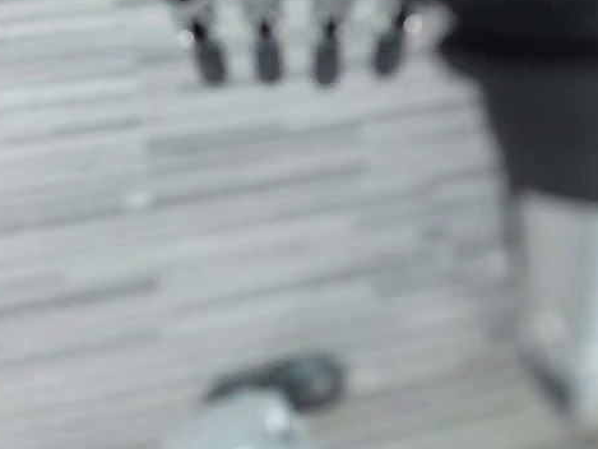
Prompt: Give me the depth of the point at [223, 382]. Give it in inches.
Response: 18 in

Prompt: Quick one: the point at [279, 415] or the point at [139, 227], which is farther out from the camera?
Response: the point at [139, 227]

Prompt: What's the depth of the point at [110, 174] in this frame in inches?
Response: 21 in

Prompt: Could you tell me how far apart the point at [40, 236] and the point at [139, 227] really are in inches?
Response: 5 in

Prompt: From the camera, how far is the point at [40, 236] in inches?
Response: 19 in

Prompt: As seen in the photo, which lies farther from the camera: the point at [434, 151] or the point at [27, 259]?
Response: the point at [434, 151]

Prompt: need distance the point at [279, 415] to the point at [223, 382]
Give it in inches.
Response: 9 in

